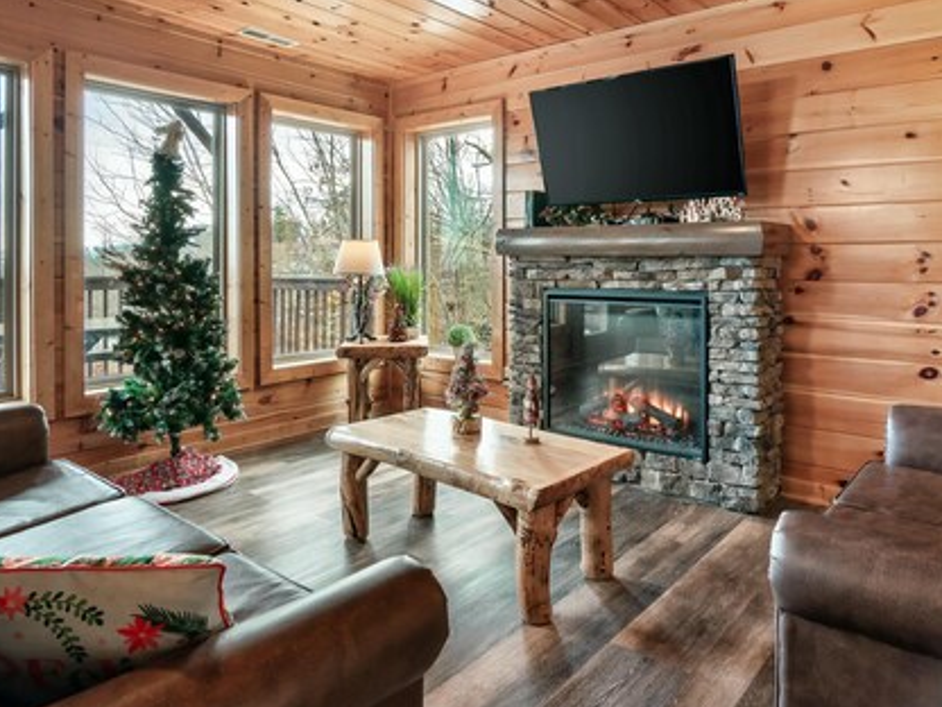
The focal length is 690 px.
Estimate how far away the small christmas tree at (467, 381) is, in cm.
285.0
